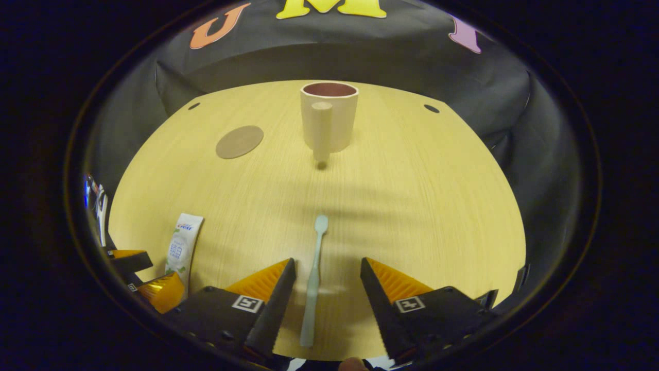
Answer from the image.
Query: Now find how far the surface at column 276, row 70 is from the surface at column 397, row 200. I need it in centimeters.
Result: 59.4 cm
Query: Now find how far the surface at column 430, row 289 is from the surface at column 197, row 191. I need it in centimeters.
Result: 29.3 cm
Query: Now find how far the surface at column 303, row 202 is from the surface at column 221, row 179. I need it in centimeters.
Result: 13.0 cm
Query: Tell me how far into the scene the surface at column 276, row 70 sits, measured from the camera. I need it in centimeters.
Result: 40.4 cm
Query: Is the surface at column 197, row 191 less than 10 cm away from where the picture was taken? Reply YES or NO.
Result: NO
